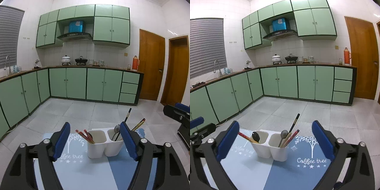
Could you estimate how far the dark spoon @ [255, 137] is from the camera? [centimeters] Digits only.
34.0
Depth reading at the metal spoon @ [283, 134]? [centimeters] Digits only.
33.3
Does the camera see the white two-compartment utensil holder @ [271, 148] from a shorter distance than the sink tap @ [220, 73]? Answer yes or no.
Yes
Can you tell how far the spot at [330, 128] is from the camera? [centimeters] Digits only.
112.4
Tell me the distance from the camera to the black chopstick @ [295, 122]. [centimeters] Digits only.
32.1
